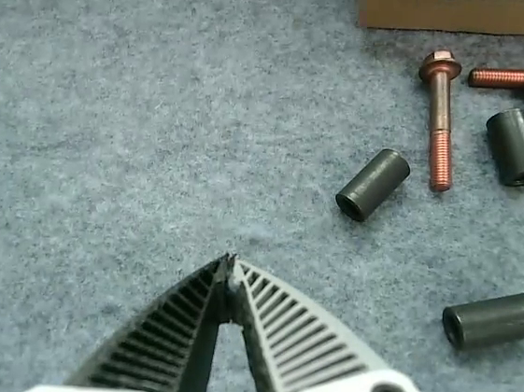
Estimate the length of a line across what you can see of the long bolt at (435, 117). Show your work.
Physical span ≈ 7.5 cm
Opposite edges: (430, 189), (441, 50)
Apparent span = √((441 − 430)² + (189 − 50)²) = 139 px
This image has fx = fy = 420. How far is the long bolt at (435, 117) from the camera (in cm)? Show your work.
Depth = focal length × physical span / apparent span = 420 × 7.5 / 139 = 22.7 cm
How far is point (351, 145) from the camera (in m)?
0.221
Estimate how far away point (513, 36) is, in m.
0.240
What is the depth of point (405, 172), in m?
0.199
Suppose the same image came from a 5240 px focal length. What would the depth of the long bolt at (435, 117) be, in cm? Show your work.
Depth = focal length × physical span / apparent span = 5240 × 7.5 / 139 = 282.7 cm
